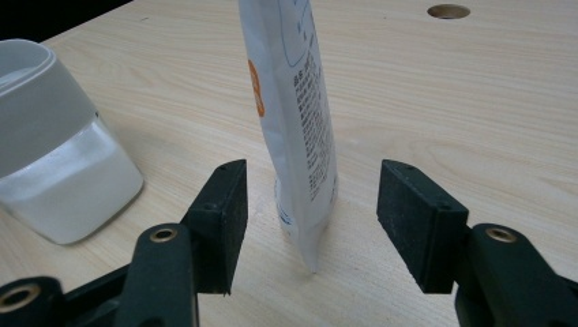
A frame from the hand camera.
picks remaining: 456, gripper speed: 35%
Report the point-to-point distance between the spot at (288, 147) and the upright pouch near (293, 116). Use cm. About 1.1 centimetres.
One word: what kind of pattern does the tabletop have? Woodgrain
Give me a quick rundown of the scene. A slim, mostly white package with printed text stands between two black gripper fingers. To the left is a white, rounded container. Everything is on a light-coloured table, with a round hole near the far edge of the view.
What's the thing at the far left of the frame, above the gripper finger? It's a white, rounded container with a smooth surface.
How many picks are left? There are 456 picks remaining.
